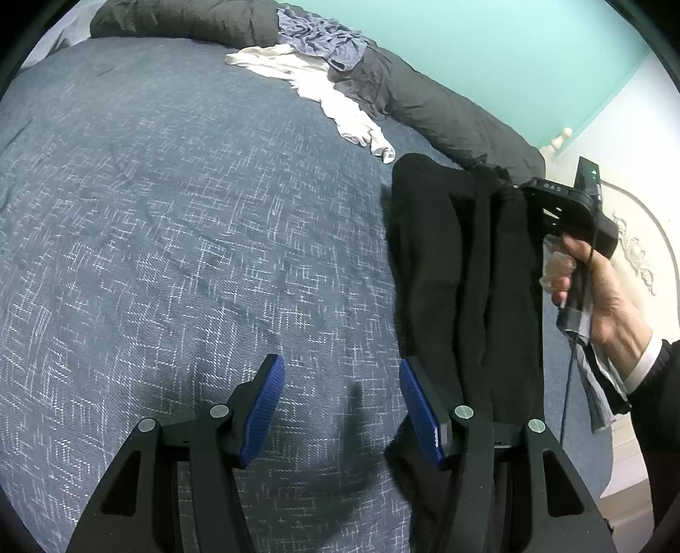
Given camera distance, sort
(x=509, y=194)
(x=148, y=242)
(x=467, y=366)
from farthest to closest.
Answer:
1. (x=509, y=194)
2. (x=467, y=366)
3. (x=148, y=242)

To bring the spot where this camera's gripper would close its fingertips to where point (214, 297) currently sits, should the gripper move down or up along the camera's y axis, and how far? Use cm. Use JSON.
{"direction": "up", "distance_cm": 3.1}

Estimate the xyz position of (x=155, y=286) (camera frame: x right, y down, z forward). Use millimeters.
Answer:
(-111, -3, 128)

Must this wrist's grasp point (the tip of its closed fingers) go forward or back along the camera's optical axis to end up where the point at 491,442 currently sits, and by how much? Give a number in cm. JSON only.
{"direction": "back", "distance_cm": 7.4}

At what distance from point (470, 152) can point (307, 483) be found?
3.072 ft

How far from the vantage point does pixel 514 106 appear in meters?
0.78

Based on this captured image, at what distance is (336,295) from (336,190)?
14.1 centimetres

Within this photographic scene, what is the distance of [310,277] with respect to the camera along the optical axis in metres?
0.20

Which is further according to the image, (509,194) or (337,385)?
(509,194)

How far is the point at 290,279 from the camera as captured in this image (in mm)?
187

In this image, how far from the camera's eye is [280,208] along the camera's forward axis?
21.7 cm

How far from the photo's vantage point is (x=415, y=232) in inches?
9.39

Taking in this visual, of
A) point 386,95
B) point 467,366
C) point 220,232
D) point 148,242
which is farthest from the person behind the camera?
point 386,95

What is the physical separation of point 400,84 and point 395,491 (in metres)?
0.84

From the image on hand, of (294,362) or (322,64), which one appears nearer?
(294,362)

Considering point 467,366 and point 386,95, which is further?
point 386,95

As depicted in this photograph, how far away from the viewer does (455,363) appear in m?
0.20

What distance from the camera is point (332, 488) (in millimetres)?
129

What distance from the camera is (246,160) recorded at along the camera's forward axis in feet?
0.75

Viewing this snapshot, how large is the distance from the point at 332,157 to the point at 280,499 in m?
0.36

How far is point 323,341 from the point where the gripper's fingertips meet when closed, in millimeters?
47

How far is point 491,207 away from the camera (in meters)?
0.25

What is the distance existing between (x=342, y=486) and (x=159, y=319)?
0.15m

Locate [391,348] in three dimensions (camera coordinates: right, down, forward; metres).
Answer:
(0.040, 0.046, 0.206)

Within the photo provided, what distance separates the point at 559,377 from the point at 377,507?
1.735 feet

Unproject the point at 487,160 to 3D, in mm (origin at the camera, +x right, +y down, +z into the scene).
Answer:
(504, -453, 729)

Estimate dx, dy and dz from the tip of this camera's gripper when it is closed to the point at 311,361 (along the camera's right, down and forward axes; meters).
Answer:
(-0.019, 0.011, 0.033)
